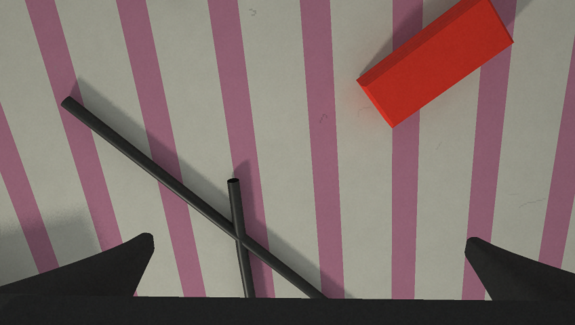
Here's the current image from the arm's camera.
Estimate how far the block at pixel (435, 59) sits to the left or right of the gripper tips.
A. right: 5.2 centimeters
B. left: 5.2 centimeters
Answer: A
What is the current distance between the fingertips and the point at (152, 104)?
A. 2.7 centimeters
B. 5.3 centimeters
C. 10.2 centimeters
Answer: C
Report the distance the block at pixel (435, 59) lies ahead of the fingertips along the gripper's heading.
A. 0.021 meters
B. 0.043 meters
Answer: B
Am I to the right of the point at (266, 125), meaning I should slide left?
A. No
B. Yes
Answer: B
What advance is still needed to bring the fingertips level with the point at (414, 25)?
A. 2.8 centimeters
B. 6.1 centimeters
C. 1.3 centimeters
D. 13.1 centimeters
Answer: B
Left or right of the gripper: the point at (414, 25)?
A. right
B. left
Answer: A
